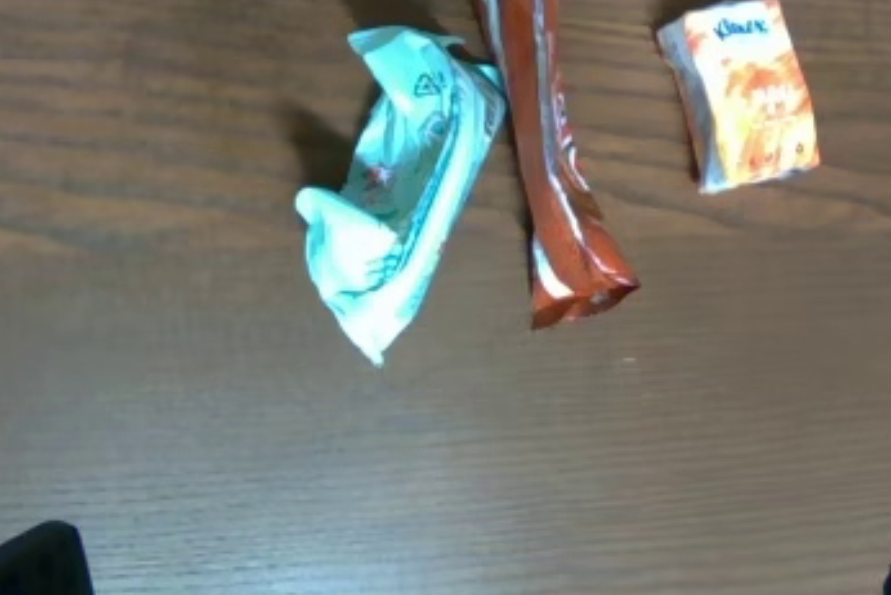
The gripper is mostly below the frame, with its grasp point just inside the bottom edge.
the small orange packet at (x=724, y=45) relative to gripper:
Right by 9.7cm, up by 0.9cm and forward by 27.2cm
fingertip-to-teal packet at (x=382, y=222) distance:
19.6cm
